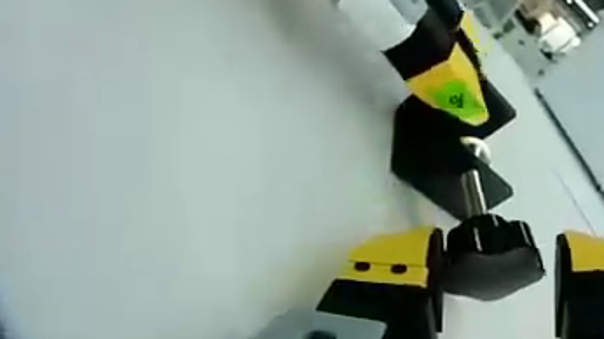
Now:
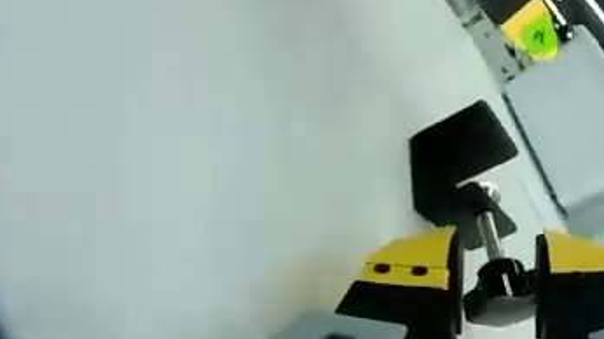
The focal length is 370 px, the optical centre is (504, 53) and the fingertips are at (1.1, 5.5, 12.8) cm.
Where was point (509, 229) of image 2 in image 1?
[504, 193]
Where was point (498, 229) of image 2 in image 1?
[486, 188]
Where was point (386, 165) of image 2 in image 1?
[371, 150]
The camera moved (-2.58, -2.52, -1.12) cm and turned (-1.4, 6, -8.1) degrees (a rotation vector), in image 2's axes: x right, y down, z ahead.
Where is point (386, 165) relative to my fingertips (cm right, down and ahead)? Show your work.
Same point in image 1: (371, 150)
Lens distortion: small
Corrected for the turn = (371, 150) rotated by (1.4, -6, 8.1) degrees = (314, 121)
Disparity in x = 314 - 386 = -72 px
Pixels from centre = 314 - 504 = -190 px
Depth = (focal length × move right - pixels from centre × move ahead) / disparity = (370 × (-2.58) - (-190) × (-1.12)) / (-72) = (-954.6 - 212.8) / (-72) = -1167.4 / (-72) = 16.2 cm
Right of the camera ≈ -5.5 cm
Down from the camera ≈ 5.2 cm
From the fingertips = (right, down, depth) - fingertips = (-5.5, 5.2, 16.2) - (1.1, 5.5, 12.8) = (-6.6, -0.3, 3.4) cm
If I closed now, would that point be between the fingertips? no
